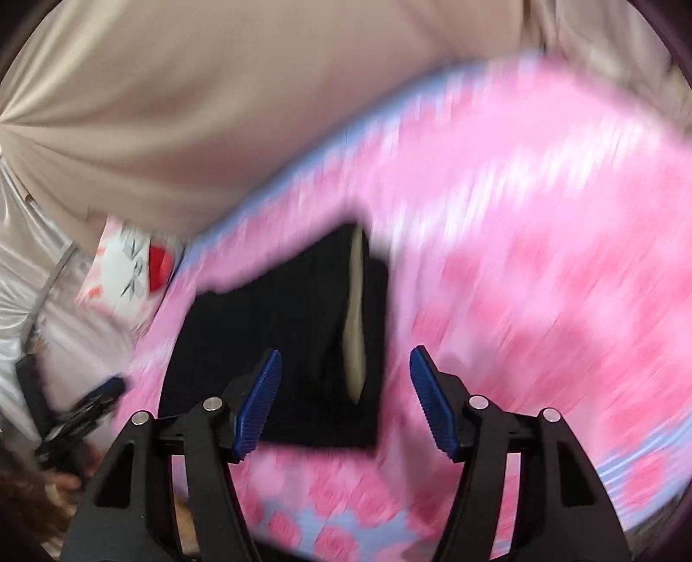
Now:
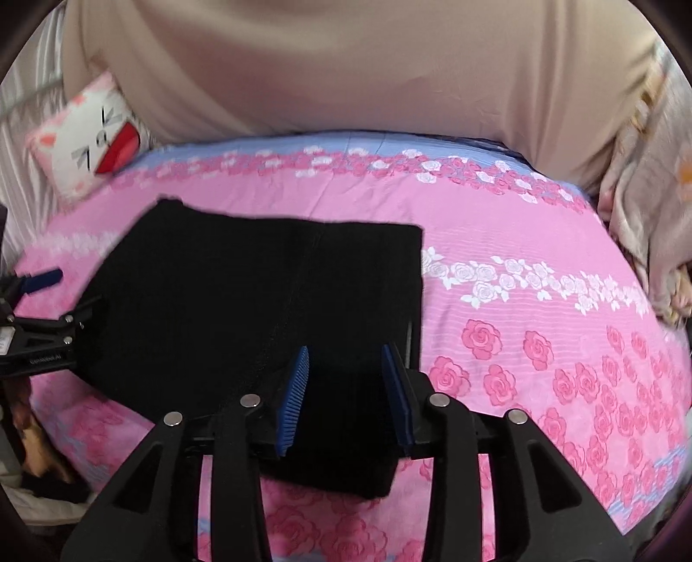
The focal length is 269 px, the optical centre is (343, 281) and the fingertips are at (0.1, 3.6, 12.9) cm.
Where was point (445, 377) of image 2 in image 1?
[428, 327]
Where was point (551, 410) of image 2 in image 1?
[564, 314]
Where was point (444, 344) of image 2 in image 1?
[423, 297]
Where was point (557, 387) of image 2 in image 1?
[566, 284]
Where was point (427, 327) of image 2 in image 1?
[406, 289]
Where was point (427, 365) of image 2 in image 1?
[408, 325]
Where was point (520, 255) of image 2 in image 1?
[489, 169]
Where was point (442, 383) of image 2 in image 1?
[427, 334]
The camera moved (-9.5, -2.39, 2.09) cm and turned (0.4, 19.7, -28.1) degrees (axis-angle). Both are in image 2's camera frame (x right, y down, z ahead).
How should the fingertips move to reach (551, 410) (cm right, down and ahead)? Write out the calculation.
In image 1: (564, 314)
Lens distortion: too large to triangulate
Depth by eye ≈ 14.0 cm
Right of the camera ≈ 15.9 cm
Down from the camera ≈ 9.8 cm
From the fingertips = (right, down, depth) - fingertips = (15.9, 9.8, 14.0) - (0.1, 3.6, 12.9) = (15.8, 6.2, 1.1) cm
Between the fingers? no
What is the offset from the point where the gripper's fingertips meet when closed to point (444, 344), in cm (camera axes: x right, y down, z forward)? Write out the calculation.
In image 1: (423, 297)
Lens distortion: small
Without the rotation = (423, 297) rotated by (-0.4, -19.7, 28.1) degrees = (315, 311)
Parallax in x = 315 - 444 = -129 px
Pixels from centre = 315 - 343 = -28 px
Depth = (focal length × move right - pixels from centre × move ahead) / parallax = (269 × (-9.5) - (-28) × 2.09) / (-129) = (-2555.5 - (-58.52)) / (-129) = -2496.98 / (-129) = 19.4 cm
Right of the camera ≈ 7.9 cm
Down from the camera ≈ 4.9 cm
From the fingertips = (right, down, depth) - fingertips = (7.9, 4.9, 19.4) - (0.1, 3.6, 12.9) = (7.8, 1.3, 6.5) cm
Between the fingers? no
